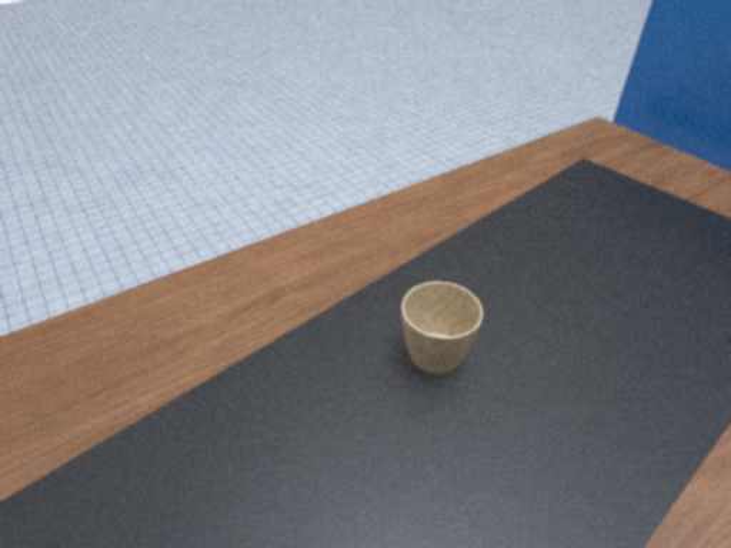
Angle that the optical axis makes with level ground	41°
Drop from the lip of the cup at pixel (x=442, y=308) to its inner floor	44mm
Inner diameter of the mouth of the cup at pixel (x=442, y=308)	52mm
